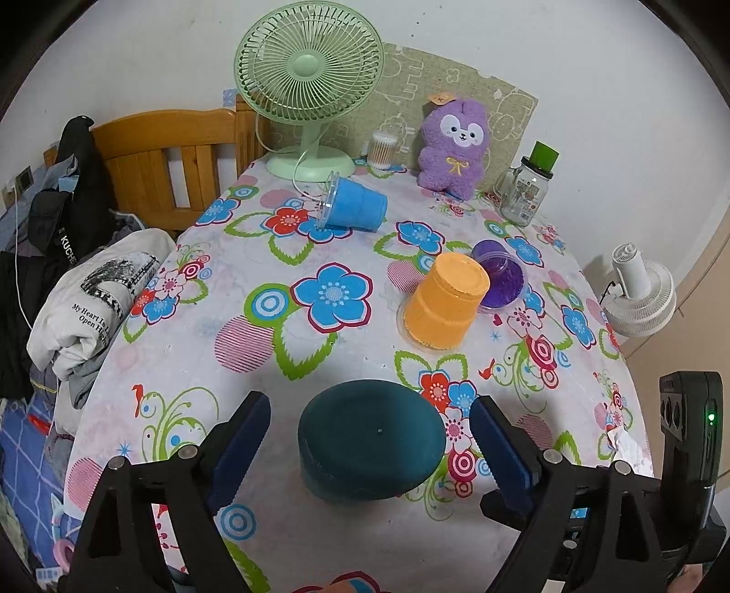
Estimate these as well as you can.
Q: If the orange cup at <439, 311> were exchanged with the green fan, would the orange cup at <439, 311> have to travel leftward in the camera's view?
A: yes
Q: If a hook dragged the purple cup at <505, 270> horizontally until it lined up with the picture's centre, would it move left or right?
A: left
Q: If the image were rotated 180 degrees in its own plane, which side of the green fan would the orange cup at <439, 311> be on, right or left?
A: left
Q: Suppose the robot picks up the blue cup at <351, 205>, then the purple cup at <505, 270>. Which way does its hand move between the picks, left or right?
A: right
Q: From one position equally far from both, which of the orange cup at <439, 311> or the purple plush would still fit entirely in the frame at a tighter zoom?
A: the orange cup
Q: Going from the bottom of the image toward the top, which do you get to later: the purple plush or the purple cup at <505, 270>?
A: the purple plush
